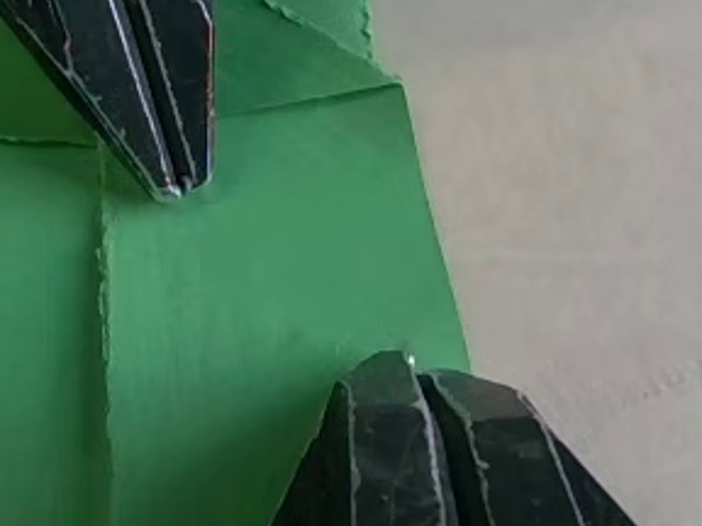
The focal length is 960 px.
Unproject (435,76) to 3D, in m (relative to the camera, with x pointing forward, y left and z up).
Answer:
(0.124, -0.011, 0.024)

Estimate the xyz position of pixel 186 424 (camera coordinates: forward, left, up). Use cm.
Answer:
(10.0, 1.7, -1.7)

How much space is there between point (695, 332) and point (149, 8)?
0.237 ft

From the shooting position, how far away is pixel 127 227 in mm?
113

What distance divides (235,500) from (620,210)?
0.06 metres

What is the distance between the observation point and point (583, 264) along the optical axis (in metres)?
0.11

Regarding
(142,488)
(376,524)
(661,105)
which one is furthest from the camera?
(661,105)

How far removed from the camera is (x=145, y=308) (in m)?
0.11

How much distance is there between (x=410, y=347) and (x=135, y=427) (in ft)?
0.10

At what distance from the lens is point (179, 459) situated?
98 millimetres

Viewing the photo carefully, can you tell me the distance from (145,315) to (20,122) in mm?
33

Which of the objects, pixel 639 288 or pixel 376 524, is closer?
pixel 376 524

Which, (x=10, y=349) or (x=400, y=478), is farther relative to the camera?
(x=10, y=349)

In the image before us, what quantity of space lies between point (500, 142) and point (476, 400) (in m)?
0.04

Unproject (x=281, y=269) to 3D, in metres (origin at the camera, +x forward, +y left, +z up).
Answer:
(0.110, 0.008, -0.001)

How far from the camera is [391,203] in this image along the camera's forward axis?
0.12m

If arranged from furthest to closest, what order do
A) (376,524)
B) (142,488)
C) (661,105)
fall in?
(661,105), (142,488), (376,524)

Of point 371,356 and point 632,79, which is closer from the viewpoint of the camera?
point 371,356

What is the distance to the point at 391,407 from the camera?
0.08 m

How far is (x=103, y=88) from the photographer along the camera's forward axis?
0.357 ft

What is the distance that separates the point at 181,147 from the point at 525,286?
0.04 meters

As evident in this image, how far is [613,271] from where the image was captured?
11.2cm

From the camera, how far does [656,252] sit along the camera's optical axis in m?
0.11
